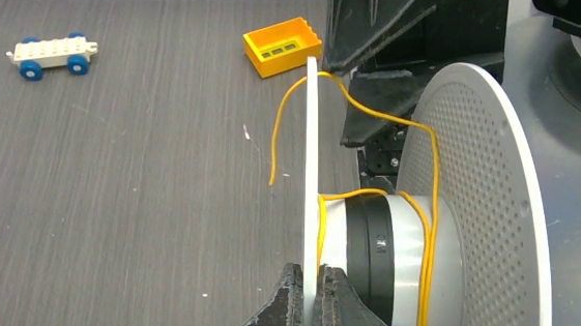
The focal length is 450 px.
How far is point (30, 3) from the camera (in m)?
0.727
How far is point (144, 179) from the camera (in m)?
0.582
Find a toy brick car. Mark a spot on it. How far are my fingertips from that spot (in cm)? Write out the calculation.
Where the fingertips would meet: pixel (314, 272), depth ≈ 14.9 cm
Toy brick car: pixel (35, 55), depth ≈ 63.6 cm
Ahead = object depth − fingertip depth = 63.6 − 14.9 = 48.7 cm
Right of the fingertips ≈ -41.1 cm
Down from the fingertips ≈ -25.1 cm
Distance = √(ahead² + right² + down²) = √(48.7² + (-41.1)² + (-25.1)²) = 68.5 cm
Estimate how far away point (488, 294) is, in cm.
14.5
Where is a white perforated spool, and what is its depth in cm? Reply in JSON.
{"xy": [490, 190], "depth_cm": 14.7}
